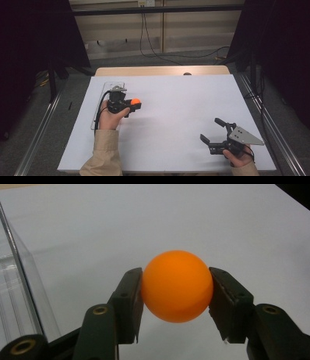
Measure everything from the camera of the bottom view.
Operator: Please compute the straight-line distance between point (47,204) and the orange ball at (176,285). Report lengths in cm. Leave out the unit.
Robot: 25.5
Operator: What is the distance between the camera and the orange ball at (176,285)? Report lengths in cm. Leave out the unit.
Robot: 7.3
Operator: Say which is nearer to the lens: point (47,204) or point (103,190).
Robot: point (47,204)
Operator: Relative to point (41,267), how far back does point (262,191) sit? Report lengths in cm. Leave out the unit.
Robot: 22.2
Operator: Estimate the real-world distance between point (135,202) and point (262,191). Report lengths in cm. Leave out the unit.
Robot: 34.2
